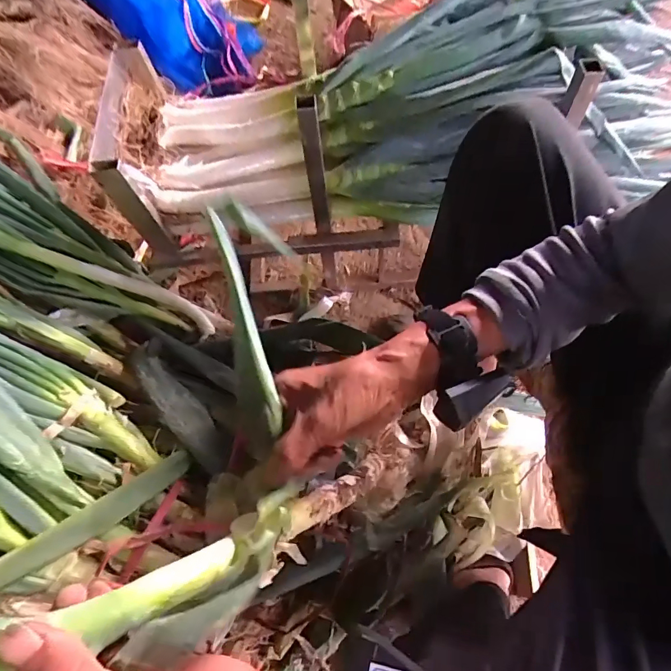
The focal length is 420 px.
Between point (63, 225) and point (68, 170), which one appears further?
point (68, 170)

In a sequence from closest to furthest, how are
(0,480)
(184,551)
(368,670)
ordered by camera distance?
(368,670)
(0,480)
(184,551)

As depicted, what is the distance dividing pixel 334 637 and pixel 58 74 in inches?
48.48

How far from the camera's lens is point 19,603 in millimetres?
548

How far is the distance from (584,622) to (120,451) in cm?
61.7

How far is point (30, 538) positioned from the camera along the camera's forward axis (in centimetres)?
54.8

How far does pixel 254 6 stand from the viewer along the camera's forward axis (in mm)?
1289

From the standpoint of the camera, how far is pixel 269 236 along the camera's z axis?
1.844 ft

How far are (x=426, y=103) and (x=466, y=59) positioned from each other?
0.250 feet

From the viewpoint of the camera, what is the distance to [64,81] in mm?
1026

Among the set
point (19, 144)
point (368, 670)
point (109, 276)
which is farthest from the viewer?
point (19, 144)

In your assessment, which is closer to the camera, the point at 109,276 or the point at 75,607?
the point at 75,607

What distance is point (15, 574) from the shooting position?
0.534m

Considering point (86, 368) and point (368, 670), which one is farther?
point (86, 368)

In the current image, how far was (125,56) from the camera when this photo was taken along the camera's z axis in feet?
2.431

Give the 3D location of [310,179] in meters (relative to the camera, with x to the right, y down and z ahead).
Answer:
(-0.032, -0.235, 0.658)

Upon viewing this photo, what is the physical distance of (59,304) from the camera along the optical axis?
789 mm

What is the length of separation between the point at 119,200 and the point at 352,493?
1.767ft

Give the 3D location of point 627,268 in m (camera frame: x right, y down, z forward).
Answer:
(0.240, -0.055, 0.320)

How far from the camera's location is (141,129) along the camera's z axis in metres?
0.718

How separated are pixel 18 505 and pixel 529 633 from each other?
1.945ft

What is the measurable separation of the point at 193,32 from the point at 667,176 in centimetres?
116.9

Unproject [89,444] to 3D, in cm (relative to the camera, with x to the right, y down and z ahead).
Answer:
(-33.8, 15.5, 64.0)
